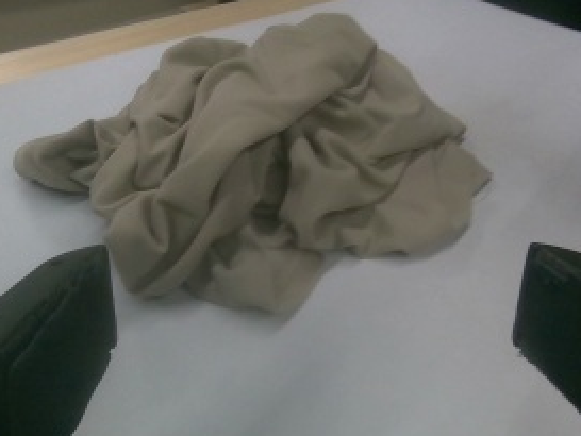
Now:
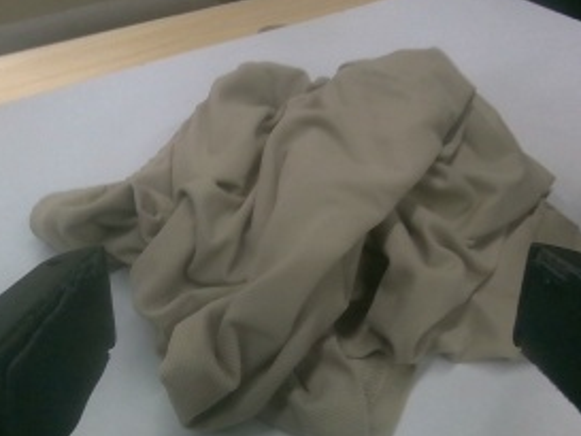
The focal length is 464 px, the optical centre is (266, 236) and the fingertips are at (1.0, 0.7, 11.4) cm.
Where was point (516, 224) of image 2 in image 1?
[418, 153]
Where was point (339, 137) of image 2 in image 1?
[254, 75]
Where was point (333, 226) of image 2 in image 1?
[237, 128]
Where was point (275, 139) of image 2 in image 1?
[205, 81]
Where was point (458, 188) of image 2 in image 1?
[358, 117]
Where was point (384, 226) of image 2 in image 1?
[289, 140]
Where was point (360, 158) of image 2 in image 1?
[270, 89]
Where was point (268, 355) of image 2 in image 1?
[192, 231]
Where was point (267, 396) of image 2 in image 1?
[192, 265]
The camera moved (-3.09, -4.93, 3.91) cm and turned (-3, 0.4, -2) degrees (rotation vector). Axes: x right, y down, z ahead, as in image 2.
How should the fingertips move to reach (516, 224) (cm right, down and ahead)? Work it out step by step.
Match in image 1: (418, 153)
Lens distortion: small
With the camera's turn undone = (418, 153) rotated by (3, -0.4, 2) degrees = (419, 133)
Disparity in x = 419 - 516 = -97 px
Pixels from centre = 419 - 266 = 153 px
Depth = (focal length * move right - pixels from centre * move ahead) / disparity = (464 * (-3.09) - 153 * 3.91) / (-97) = (-1433.76 - 598.23) / (-97) = -2031.99 / (-97) = 20.9 cm
Right of the camera = (x - centre x) * depth / focal length = (516 - 266) * 20.9 / 464 = 11.3 cm
Down from the camera = (y - centre y) * depth / focal length = (224 - 236) * 20.9 / 464 = -0.5 cm
From the fingertips = (right, down, depth) - fingertips = (11.3, -0.5, 20.9) - (1.0, 0.7, 11.4) = (10.3, -1.2, 9.5) cm
If I closed now, would that point be between the fingertips? no
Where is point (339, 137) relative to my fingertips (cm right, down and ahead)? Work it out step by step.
Match in image 1: (254, 75)
Lens distortion: small
With the camera's turn undone = (254, 75) rotated by (3, -0.4, 2) degrees = (257, 47)
Disparity in y = 47 - 137 = -90 px
Pixels from centre = 47 - 236 = -189 px
Depth = (focal length * move down - pixels from centre * move ahead) / disparity = (464 * (-4.93) - (-189) * 3.91) / (-90) = (-2287.52 - (-738.99)) / (-90) = -1548.53 / (-90) = 17.2 cm
Right of the camera = (x - centre x) * depth / focal length = (339 - 266) * 17.2 / 464 = 2.7 cm
Down from the camera = (y - centre y) * depth / focal length = (137 - 236) * 17.2 / 464 = -3.7 cm
From the fingertips = (right, down, depth) - fingertips = (2.7, -3.7, 17.2) - (1.0, 0.7, 11.4) = (1.7, -4.4, 5.8) cm
If I closed now, would that point be between the fingertips? no
